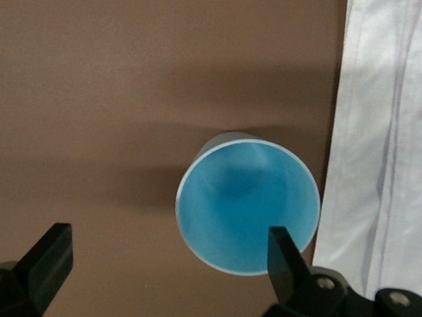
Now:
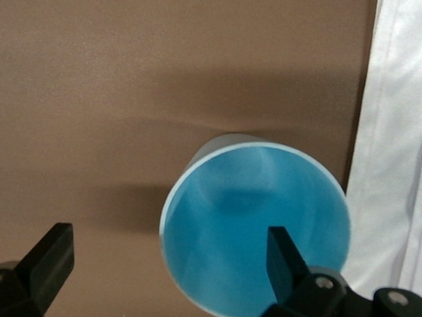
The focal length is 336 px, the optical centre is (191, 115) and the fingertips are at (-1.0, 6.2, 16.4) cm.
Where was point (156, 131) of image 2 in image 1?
[164, 127]
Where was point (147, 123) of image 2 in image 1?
[155, 120]
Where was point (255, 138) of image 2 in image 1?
[250, 136]
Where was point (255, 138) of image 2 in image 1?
[249, 136]
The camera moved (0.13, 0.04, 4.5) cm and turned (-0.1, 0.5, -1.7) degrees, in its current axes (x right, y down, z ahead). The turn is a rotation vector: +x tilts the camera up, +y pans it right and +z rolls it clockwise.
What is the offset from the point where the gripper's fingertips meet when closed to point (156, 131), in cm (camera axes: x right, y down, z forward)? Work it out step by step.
Match in image 1: (164, 127)
Lens distortion: small
With the camera's turn undone = (164, 127) rotated by (0.1, -0.5, 1.7) degrees = (161, 126)
Disparity in x = 161 − 156 = 5 px, too small to triangulate
Depth ≈ 21.1 cm
Right of the camera = (x − centre x) × depth / focal length = (156 − 191) × 21.1 / 336 = -2.2 cm
Down from the camera = (y − centre y) × depth / focal length = (131 − 115) × 21.1 / 336 = 1.0 cm
From the fingertips = (right, down, depth) − fingertips = (-2.2, 1.0, 21.1) − (-1.0, 6.2, 16.4) = (-1.2, -5.2, 4.7) cm
Between the fingers? no
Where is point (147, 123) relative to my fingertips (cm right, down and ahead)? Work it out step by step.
Match in image 1: (155, 120)
Lens distortion: small
With the camera's turn undone = (155, 120) rotated by (0.1, -0.5, 1.7) degrees = (152, 118)
Disparity in x = 152 − 147 = 5 px, too small to triangulate
Depth ≈ 21.1 cm
Right of the camera = (x − centre x) × depth / focal length = (147 − 191) × 21.1 / 336 = -2.8 cm
Down from the camera = (y − centre y) × depth / focal length = (123 − 115) × 21.1 / 336 = 0.5 cm
From the fingertips = (right, down, depth) − fingertips = (-2.8, 0.5, 21.1) − (-1.0, 6.2, 16.4) = (-1.8, -5.7, 4.7) cm
Between the fingers? no
